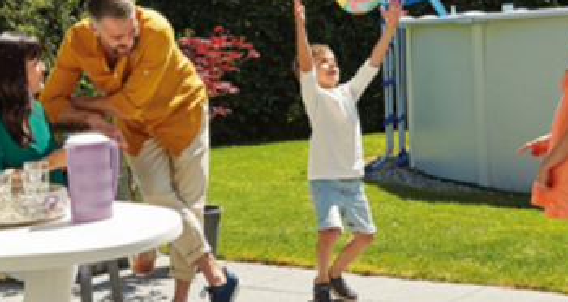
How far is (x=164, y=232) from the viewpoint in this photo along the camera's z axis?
10.0ft

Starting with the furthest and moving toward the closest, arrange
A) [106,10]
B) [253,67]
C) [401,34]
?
[253,67], [401,34], [106,10]

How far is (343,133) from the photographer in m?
5.50

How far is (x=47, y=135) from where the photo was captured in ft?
14.4

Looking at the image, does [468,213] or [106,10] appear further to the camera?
[468,213]

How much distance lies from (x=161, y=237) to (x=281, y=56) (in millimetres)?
12767

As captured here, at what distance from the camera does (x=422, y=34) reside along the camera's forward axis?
11033 millimetres

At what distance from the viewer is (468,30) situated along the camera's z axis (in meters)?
10.0

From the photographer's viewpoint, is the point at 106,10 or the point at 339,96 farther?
the point at 339,96

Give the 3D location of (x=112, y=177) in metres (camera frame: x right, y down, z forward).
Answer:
(-0.57, 0.09, 3.27)

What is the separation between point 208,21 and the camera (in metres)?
14.9

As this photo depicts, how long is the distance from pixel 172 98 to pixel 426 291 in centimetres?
199

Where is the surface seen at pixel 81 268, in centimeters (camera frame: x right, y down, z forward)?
(-85, 49, 414)

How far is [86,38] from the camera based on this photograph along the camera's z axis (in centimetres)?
502

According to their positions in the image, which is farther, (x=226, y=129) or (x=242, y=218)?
(x=226, y=129)

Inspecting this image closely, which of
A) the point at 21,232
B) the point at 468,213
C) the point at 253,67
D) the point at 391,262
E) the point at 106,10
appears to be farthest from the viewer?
the point at 253,67

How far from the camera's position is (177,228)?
319 cm

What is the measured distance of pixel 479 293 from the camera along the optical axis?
586 centimetres

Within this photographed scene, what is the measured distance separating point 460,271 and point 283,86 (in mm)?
9705

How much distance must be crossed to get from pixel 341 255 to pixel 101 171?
2.60m

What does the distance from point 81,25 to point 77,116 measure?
51 cm

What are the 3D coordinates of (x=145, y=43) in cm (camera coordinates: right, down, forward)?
(-70, -55, 496)

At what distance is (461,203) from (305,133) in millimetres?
7529
